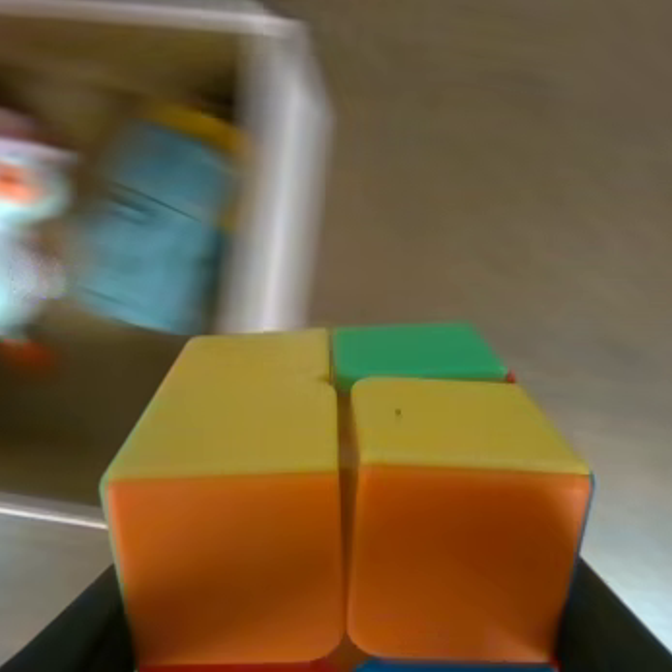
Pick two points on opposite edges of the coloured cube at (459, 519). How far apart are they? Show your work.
Actual size ≈ 2.5 cm
Endpoints: (354, 519), (584, 521)
Size in the image = sqrt((584 - 354)^2 + (521 - 519)^2) = 230 px
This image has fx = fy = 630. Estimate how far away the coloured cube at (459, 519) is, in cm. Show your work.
Depth = focal length * actual size / size in the image = 630 * 2.5 / 230 = 6.8 cm
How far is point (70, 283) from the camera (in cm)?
33.0
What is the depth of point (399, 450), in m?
0.067
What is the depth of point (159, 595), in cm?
7.1
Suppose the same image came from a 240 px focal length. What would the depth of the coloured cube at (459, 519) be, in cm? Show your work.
Depth = focal length * actual size / size in the image = 240 * 2.5 / 230 = 2.6 cm
